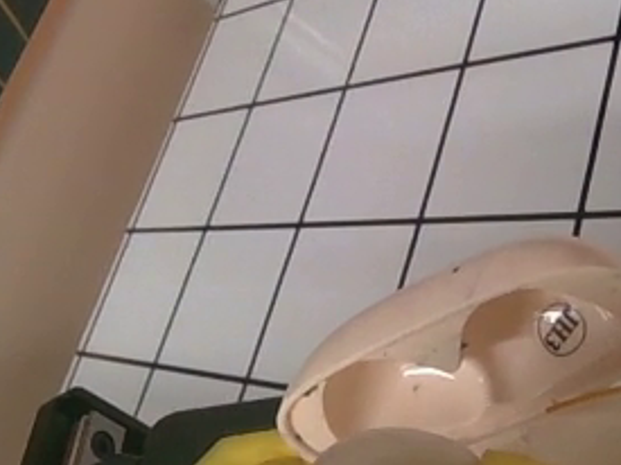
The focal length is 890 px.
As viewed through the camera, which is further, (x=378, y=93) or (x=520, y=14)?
(x=378, y=93)

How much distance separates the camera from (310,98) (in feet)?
2.01

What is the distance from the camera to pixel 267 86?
65.9cm

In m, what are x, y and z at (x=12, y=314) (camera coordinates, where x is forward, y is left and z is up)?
(0.729, 0.235, -0.064)

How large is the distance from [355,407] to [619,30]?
0.37m

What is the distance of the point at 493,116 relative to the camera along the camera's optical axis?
1.570 feet

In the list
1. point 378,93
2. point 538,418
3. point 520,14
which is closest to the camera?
point 538,418

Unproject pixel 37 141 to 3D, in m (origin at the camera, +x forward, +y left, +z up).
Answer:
(0.747, 0.224, 0.076)

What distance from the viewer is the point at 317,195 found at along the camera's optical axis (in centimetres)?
56.0

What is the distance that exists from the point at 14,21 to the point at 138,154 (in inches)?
5.78

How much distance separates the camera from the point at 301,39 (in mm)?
654

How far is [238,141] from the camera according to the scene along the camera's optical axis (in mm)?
656

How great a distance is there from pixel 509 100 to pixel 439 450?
1.351ft

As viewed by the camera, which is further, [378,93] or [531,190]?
[378,93]

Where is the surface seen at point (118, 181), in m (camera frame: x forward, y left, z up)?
(0.790, 0.166, 0.045)

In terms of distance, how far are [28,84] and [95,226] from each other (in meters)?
0.13

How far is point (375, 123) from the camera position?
1.801ft

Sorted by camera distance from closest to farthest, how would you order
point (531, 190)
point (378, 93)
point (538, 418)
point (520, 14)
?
point (538, 418)
point (531, 190)
point (520, 14)
point (378, 93)

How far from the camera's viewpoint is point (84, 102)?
77.4cm

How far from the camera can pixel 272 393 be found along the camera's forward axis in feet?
1.68

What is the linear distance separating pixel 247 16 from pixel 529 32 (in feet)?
1.01

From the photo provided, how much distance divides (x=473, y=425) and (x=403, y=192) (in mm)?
389
